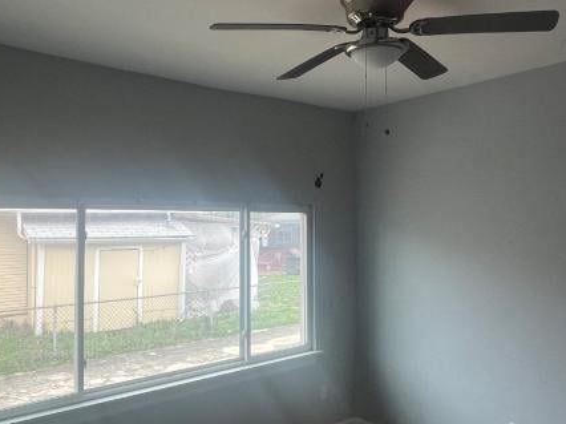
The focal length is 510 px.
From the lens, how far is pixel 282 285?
4067 millimetres

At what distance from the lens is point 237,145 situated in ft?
12.2

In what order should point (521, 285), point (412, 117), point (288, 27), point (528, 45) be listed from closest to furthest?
point (288, 27)
point (528, 45)
point (521, 285)
point (412, 117)

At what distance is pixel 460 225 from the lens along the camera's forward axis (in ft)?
11.8

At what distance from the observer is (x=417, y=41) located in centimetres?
267

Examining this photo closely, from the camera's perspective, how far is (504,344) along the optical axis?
331 centimetres

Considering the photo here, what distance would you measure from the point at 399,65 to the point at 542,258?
150 cm

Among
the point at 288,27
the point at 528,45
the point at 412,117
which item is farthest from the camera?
the point at 412,117

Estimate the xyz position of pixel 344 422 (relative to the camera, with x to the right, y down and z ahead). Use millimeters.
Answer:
(521, 1760, 4250)

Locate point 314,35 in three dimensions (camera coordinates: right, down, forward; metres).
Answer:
(0.16, -0.90, 2.59)

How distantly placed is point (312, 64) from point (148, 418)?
238 centimetres

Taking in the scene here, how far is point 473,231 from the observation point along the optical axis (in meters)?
3.51

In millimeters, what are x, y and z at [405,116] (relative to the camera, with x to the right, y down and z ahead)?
(969, -753, 3967)

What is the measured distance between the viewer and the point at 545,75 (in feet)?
10.2

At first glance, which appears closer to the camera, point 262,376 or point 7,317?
point 7,317

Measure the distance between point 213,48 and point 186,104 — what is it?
0.74 meters

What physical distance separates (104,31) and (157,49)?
334 millimetres

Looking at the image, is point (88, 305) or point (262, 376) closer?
point (88, 305)

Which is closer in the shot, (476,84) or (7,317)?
(7,317)

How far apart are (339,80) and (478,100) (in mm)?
981

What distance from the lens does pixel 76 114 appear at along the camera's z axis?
3.04 metres

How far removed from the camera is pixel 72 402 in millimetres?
2980

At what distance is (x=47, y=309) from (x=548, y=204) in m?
3.05
